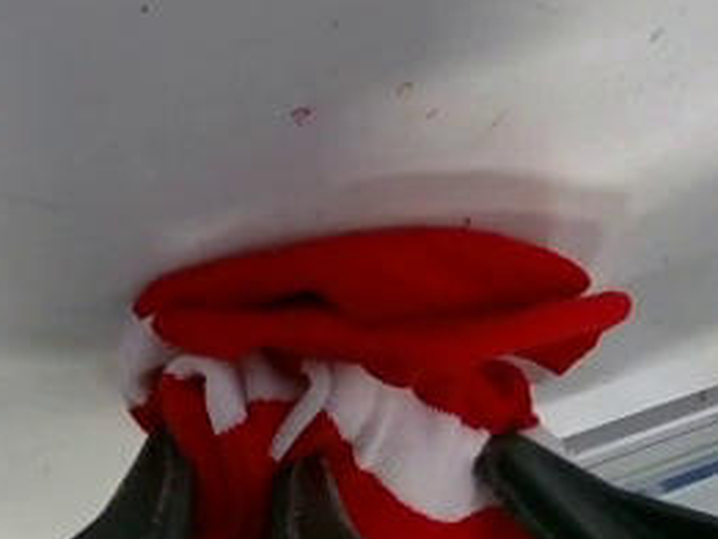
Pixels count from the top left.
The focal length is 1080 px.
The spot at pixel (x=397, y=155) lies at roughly 13 centimeters from the camera.
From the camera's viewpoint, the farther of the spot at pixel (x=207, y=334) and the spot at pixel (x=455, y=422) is the spot at pixel (x=455, y=422).
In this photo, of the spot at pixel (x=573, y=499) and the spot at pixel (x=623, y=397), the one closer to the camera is the spot at pixel (x=573, y=499).
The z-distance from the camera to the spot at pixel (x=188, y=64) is 10 centimeters.
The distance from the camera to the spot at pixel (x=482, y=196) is 15 centimeters.
